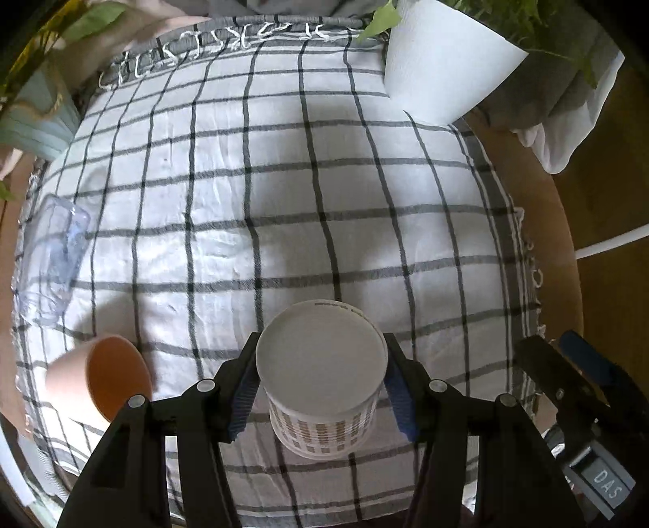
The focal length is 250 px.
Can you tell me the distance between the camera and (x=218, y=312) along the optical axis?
18.0cm

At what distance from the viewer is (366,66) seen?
0.808 ft

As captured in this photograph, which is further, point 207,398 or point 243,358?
point 243,358

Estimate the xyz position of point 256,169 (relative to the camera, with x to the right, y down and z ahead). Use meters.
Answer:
(-0.058, -0.095, 0.203)

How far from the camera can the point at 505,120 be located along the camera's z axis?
235mm

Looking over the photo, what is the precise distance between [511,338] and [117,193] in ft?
1.455

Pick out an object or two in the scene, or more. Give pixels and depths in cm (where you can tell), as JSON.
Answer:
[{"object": "checked cloth", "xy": [284, 182], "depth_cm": 20.3}, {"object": "pink cup", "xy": [101, 381]}, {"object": "checked paper cup", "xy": [320, 357], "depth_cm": 9.2}, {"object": "clear plastic cup", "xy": [54, 243]}]

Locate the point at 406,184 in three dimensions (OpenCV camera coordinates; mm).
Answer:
(81, -87, 215)

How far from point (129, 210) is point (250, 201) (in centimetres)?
12.9

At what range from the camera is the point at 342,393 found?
0.273 ft

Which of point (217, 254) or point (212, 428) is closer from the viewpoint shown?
point (212, 428)

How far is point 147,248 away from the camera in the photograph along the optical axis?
18.1cm

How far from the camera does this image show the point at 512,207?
21.8 cm

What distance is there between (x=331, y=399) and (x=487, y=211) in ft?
0.835

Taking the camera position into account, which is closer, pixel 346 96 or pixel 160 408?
pixel 160 408

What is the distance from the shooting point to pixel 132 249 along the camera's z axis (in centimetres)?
17.9

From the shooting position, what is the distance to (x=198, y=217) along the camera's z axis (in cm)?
19.1

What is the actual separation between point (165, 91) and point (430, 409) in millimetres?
402
